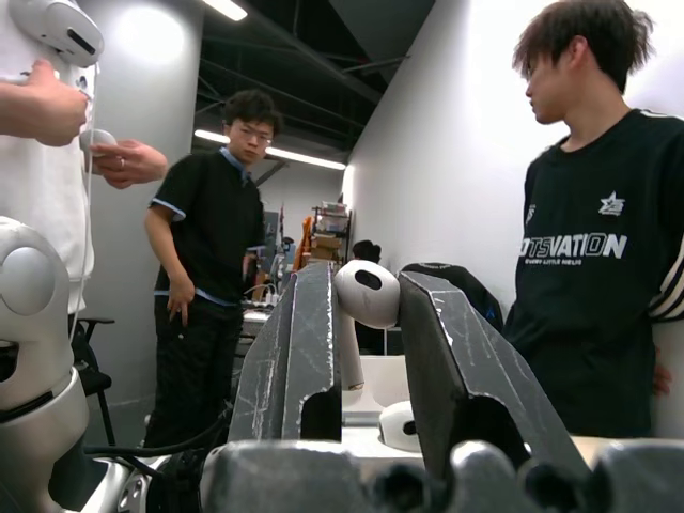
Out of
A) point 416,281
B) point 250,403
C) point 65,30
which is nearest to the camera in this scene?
point 250,403

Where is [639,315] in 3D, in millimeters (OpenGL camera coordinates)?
(573, -115, -795)

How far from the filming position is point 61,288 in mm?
254

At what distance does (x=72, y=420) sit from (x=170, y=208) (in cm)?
104.5

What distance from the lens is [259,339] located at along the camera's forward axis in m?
0.07

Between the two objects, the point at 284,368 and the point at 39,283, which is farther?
the point at 39,283

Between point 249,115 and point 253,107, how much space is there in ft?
0.10

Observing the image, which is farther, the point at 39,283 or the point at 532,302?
the point at 532,302

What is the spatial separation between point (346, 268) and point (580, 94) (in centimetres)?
95.0

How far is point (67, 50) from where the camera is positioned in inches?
30.16

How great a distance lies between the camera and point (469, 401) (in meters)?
0.06

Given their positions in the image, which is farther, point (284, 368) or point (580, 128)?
point (580, 128)

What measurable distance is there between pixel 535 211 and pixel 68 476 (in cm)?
98.6

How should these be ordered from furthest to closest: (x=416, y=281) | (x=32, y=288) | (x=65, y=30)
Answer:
(x=65, y=30), (x=32, y=288), (x=416, y=281)

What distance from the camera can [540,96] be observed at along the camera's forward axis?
0.89 metres

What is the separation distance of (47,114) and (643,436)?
1119mm

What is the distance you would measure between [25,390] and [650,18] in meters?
1.16

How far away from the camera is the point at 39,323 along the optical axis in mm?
240

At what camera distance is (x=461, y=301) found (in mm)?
76

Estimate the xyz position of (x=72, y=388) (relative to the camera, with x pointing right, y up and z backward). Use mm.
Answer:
(-170, -86, -269)

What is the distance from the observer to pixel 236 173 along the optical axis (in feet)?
4.66

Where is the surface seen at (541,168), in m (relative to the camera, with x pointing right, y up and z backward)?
(0.483, 0.205, -0.998)

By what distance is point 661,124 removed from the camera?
0.77m
